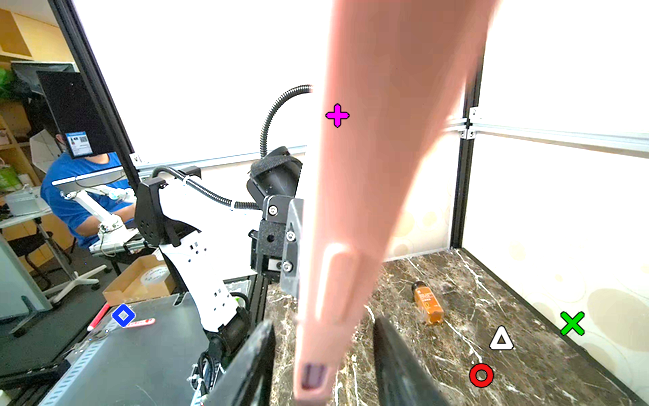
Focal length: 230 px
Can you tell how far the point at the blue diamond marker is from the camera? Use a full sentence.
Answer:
The distance between the camera and the point at the blue diamond marker comes out to 0.73 metres.
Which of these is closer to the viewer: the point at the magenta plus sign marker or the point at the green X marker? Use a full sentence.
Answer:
When the point at the magenta plus sign marker and the point at the green X marker are compared by distance to the camera, the closer is the point at the magenta plus sign marker.
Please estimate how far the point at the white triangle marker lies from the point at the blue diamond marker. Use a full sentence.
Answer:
The distance of the point at the white triangle marker from the point at the blue diamond marker is about 1.09 metres.
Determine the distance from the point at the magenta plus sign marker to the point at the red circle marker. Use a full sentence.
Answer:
The actual distance between the point at the magenta plus sign marker and the point at the red circle marker is close to 0.65 metres.
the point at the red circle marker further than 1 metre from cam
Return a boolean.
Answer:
false
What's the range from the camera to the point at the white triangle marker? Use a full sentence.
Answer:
From where the picture was taken, the point at the white triangle marker is about 0.53 metres away.
